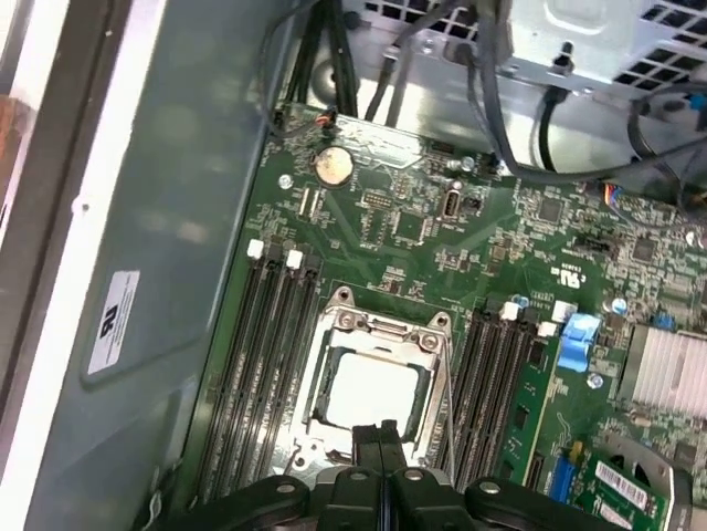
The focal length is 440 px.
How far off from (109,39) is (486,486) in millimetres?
128

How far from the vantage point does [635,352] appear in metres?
0.240

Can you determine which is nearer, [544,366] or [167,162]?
[167,162]

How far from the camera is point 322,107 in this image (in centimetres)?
25.8

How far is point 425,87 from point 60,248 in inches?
8.79

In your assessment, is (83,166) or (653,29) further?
(653,29)

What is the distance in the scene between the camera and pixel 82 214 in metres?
0.089

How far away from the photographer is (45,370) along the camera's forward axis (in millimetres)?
88

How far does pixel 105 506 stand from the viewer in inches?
6.35

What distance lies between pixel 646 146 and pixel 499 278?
104mm

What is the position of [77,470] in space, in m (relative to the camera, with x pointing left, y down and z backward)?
(0.082, 0.060, -0.129)

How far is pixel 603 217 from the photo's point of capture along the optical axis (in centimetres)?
24.5

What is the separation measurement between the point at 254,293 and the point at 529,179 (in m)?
0.159

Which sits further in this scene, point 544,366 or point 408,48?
point 408,48

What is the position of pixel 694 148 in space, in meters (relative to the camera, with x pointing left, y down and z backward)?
(-0.179, -0.063, -0.226)

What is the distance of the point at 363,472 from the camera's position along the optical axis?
0.112 meters

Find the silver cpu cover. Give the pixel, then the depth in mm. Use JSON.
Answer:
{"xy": [388, 323], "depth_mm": 234}

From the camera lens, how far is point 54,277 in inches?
3.47
